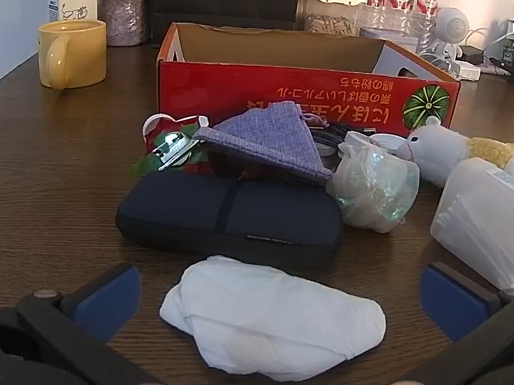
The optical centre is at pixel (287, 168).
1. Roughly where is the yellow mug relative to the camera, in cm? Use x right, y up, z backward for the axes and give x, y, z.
-26.5, 13.1, -50.3
